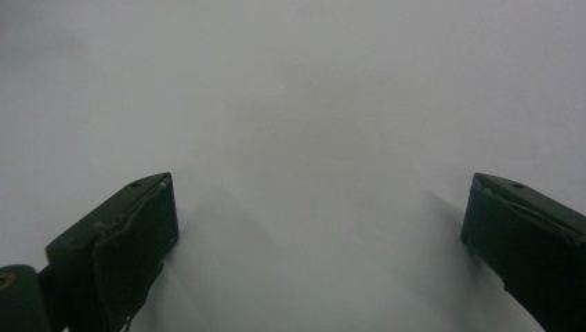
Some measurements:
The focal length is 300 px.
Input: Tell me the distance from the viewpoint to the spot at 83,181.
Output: Around 4.4 in.
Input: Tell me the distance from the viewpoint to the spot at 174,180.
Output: Around 4.2 in.
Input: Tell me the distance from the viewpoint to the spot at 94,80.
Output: Around 5.2 in.
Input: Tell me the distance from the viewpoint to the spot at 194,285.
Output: Around 3.7 in.
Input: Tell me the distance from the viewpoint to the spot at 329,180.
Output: Around 4.4 in.
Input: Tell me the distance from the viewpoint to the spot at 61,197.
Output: Around 4.3 in.
